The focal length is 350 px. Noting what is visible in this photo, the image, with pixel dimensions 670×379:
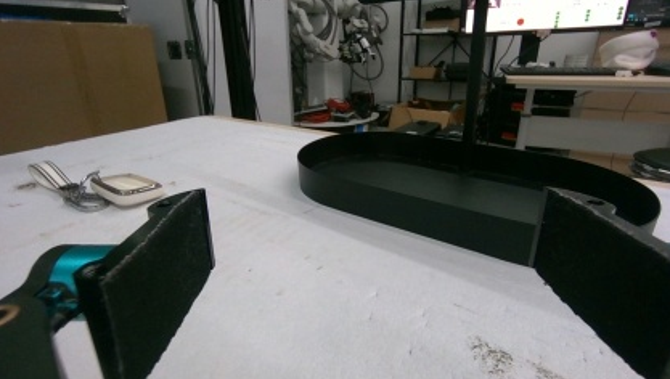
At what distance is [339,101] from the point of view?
313.4 centimetres

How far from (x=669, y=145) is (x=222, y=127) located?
5.934 feet

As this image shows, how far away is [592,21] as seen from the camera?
4.388ft

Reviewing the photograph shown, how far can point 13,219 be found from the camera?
29.7 centimetres

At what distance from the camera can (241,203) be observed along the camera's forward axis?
0.317 metres

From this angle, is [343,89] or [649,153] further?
[343,89]

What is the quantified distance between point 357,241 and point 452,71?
2922 millimetres

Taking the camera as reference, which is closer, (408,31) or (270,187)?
(270,187)

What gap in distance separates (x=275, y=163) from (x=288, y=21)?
2491 mm

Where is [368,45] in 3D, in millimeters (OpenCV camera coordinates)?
(292, -1244, 3013)

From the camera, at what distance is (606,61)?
4.481ft

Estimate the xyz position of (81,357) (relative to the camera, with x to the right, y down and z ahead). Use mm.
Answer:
(-119, 79, 163)

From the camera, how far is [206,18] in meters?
1.452

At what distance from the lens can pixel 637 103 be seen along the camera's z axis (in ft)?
5.669

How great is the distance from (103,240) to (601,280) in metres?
0.300

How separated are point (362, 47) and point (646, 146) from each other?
2.114 m

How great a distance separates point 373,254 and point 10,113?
198.9cm

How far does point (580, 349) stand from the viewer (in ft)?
0.523

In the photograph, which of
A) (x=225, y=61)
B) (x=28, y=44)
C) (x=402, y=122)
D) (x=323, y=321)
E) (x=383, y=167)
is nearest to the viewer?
(x=323, y=321)

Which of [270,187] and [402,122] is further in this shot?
[402,122]

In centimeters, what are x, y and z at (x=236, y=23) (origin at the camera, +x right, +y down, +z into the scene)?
(-37.6, -63.9, 133.3)

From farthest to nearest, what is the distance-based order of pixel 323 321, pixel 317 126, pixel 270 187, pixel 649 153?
1. pixel 317 126
2. pixel 649 153
3. pixel 270 187
4. pixel 323 321

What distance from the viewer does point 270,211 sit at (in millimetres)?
299
